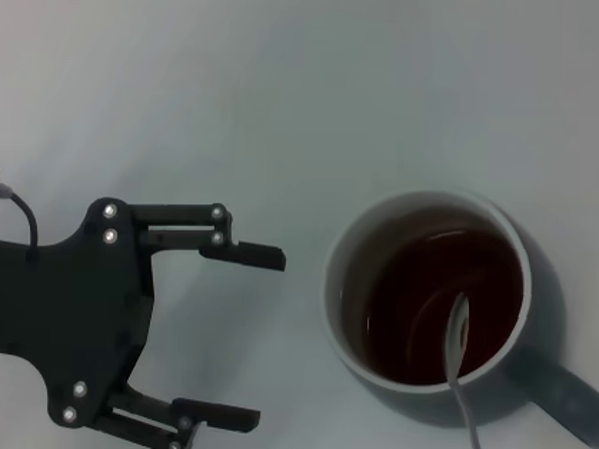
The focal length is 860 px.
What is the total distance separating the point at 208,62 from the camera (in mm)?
480

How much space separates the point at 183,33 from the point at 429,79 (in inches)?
5.81

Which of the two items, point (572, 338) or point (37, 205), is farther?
point (37, 205)

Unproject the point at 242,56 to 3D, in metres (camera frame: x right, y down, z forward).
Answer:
(-0.031, -0.091, 0.472)

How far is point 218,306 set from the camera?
43.4cm

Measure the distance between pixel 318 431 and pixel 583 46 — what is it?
217 millimetres

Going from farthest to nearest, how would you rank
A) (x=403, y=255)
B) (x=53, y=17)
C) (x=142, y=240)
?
(x=53, y=17) > (x=403, y=255) > (x=142, y=240)

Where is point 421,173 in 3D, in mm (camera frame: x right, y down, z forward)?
(58, -24, 416)

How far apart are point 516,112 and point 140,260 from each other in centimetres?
19.1

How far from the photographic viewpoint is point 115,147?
0.485 meters

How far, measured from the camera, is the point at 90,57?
0.510 metres

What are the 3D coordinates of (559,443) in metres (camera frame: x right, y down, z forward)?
(0.108, 0.091, 0.358)

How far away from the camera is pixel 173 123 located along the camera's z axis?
476mm

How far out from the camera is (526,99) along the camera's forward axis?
0.407m

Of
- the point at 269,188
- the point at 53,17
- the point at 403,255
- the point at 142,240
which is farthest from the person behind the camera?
the point at 53,17

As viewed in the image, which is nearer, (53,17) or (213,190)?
(213,190)

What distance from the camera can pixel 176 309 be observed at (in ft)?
1.450

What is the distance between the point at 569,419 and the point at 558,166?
11.6 centimetres

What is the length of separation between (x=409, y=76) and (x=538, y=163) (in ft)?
0.263

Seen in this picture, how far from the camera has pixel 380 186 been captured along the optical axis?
0.422 metres

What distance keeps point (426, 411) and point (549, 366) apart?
6.0cm

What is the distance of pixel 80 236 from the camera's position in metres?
0.333

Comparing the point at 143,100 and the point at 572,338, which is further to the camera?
the point at 143,100
